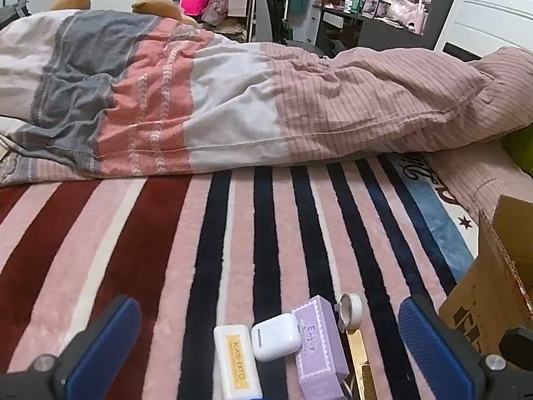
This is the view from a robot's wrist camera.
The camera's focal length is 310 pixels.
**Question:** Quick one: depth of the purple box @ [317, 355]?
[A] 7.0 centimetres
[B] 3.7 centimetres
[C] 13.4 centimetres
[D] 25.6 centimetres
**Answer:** D

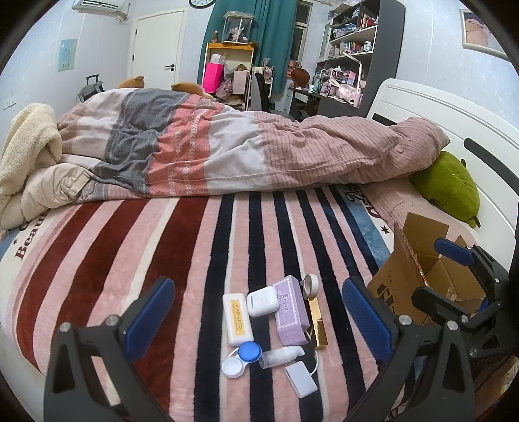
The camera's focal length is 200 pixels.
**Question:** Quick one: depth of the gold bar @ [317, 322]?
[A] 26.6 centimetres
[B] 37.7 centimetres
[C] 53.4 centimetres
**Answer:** A

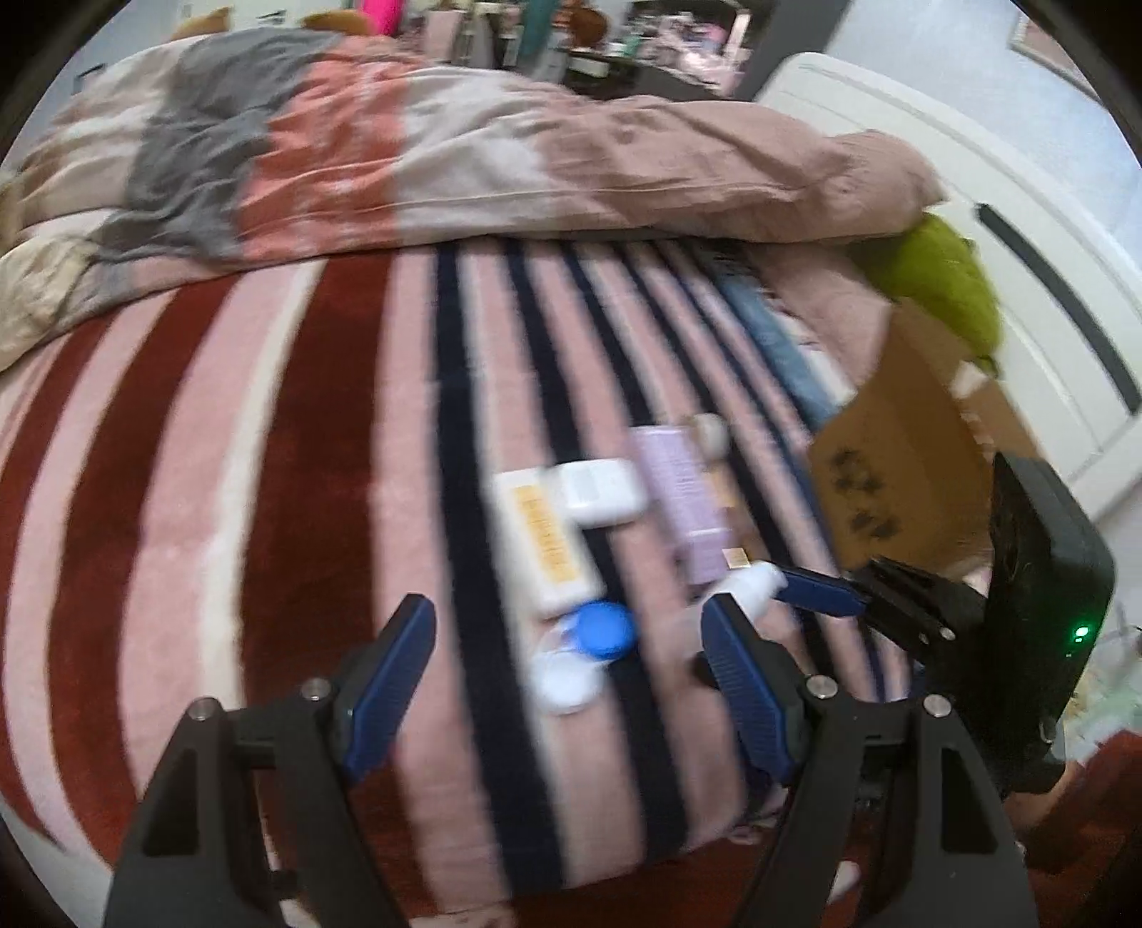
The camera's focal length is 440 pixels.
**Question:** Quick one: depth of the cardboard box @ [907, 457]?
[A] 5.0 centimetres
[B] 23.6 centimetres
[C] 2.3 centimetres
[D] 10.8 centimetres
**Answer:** B

